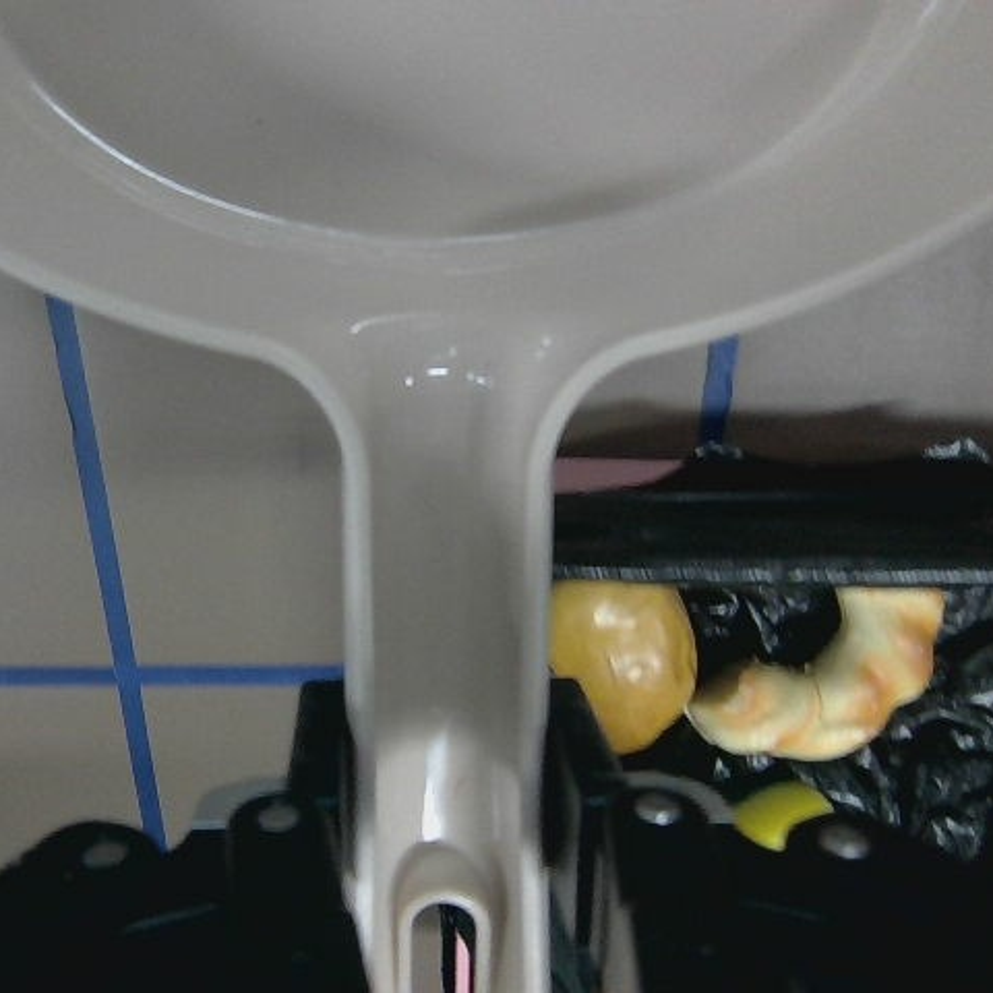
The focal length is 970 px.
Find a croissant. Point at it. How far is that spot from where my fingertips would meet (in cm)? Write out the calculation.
Where the fingertips would meet: at (444, 728), depth ≈ 15.9 cm
Croissant: at (820, 712), depth ≈ 34.9 cm
Forward = object depth − fingertip depth = 34.9 − 15.9 = 19.0 cm
Right of the fingertips ≈ 14.9 cm
Down from the fingertips ≈ 4.0 cm
Straight-line distance = √(forward² + right² + down²) = √(19.0² + 14.9² + 4.0²) = 24.5 cm
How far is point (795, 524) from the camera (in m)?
0.322
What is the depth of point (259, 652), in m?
0.405
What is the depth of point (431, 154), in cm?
18.6
